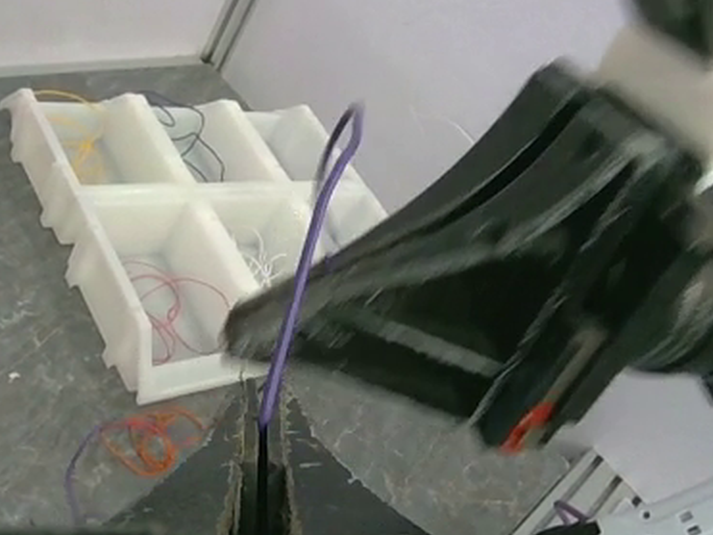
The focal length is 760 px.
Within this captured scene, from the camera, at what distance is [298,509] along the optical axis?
8.3 cm

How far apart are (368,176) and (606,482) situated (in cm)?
46.7

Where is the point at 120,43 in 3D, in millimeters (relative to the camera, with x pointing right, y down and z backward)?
(-302, -286, -947)

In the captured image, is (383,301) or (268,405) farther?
(383,301)

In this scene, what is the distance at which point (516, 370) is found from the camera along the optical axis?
0.748 feet

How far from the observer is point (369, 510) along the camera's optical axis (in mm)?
84

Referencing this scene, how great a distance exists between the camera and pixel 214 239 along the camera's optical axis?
2.238 ft

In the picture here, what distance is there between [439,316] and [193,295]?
51.5 centimetres

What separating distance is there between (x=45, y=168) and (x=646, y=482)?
2.401ft

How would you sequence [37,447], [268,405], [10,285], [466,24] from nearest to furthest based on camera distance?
[268,405] → [37,447] → [10,285] → [466,24]

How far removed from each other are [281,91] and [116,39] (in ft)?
0.762

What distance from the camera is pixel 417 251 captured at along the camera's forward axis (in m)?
0.213

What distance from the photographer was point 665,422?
0.854 m

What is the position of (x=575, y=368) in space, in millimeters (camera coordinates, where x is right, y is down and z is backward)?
(61, 29, -218)

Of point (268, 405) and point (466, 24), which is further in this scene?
point (466, 24)

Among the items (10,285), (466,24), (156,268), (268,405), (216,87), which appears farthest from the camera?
(216,87)

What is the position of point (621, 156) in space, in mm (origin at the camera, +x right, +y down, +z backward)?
(64, -27, -193)

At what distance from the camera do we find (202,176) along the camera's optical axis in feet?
2.813

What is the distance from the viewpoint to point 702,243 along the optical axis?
0.193 meters

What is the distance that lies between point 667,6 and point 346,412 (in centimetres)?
58.2

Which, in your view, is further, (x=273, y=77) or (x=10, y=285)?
(x=273, y=77)

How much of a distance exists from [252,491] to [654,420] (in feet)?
2.796

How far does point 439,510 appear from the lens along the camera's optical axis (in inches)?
28.08
